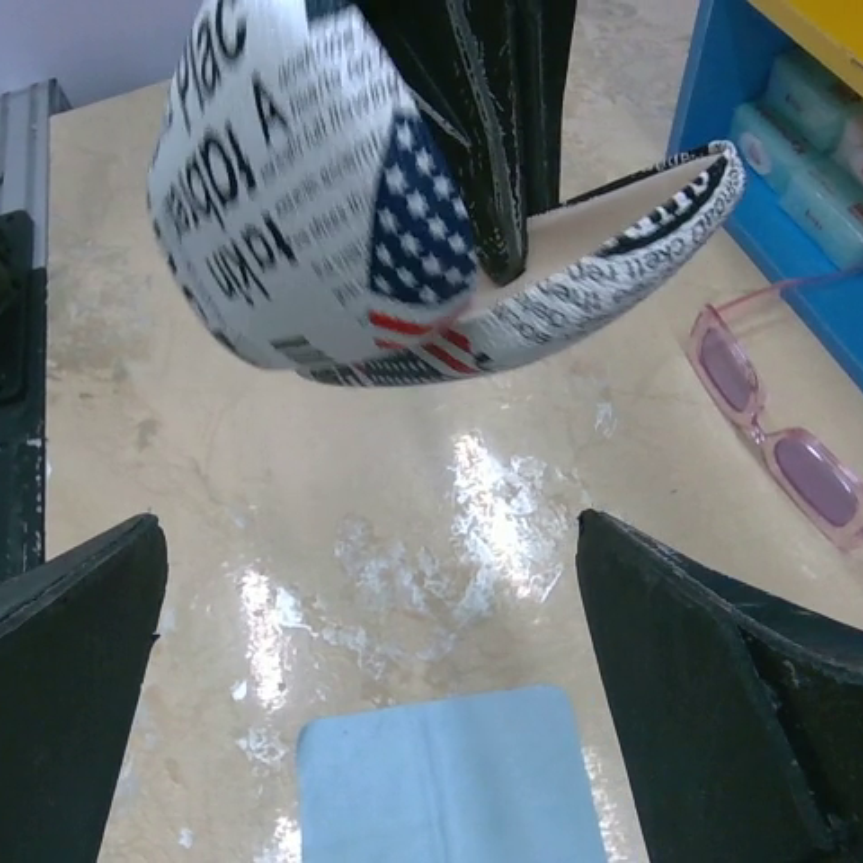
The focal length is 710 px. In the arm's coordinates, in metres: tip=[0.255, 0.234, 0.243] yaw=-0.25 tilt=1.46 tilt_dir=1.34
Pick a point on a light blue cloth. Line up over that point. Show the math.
Light blue cloth: at (475, 777)
Spot straight below the gripper: (443, 736)
Offset right in the image ≈ 0.013 m
Offset up in the image ≈ -0.018 m
Image right, in the arm's axes = (cos(yaw), sin(yaw)) = (cos(-0.25), sin(-0.25)) = (0.969, -0.247)
Image up, in the arm's axes = (-sin(yaw), cos(yaw)) = (0.247, 0.969)
Move = offset right · image right + offset up · image up = 0.013 · (0.969, -0.247) + (-0.018) · (0.247, 0.969) = (0.008, -0.021) m
New position = tip + move = (0.255, 0.234) + (0.008, -0.021) = (0.263, 0.213) m
Length of the move = √(0.008² + (-0.021)²) = 0.022 m
Lined up already (within 0.02 m)? 0.022 ≥ 0.02, so no
